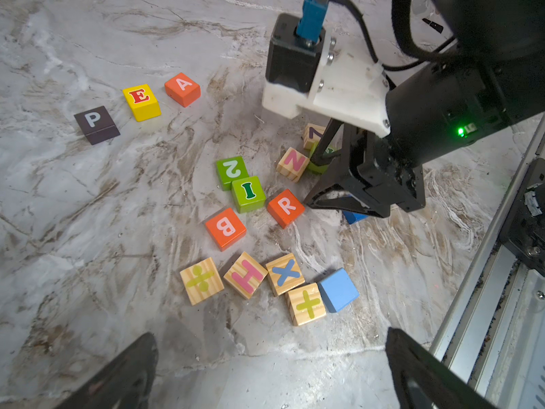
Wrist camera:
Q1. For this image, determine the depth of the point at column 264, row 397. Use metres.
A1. That's 0.186 m.

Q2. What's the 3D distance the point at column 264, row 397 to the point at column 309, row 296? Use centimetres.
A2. I'd say 8.5 cm.

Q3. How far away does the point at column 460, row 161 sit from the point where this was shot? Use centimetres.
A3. That's 35.3 cm.

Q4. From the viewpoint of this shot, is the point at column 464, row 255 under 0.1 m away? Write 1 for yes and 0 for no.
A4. 0

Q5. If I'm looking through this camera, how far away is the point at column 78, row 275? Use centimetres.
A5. 19.6 cm, roughly.

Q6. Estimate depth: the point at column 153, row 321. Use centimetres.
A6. 19.3 cm from the camera.

